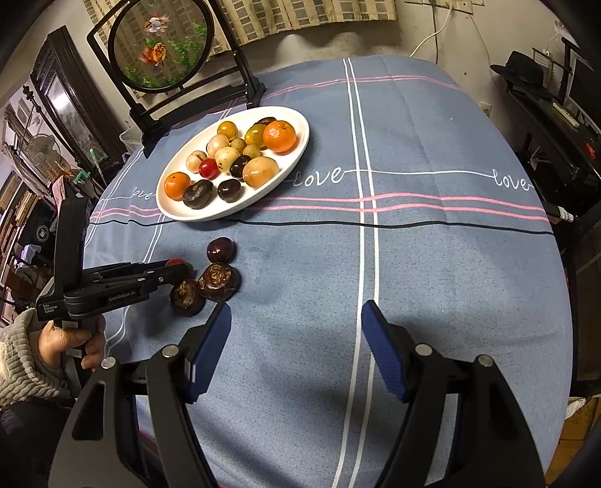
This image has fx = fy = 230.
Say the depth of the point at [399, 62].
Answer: 38.5 cm
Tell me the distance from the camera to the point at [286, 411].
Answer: 15.3 cm
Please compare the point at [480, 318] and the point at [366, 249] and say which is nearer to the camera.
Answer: The point at [480, 318]
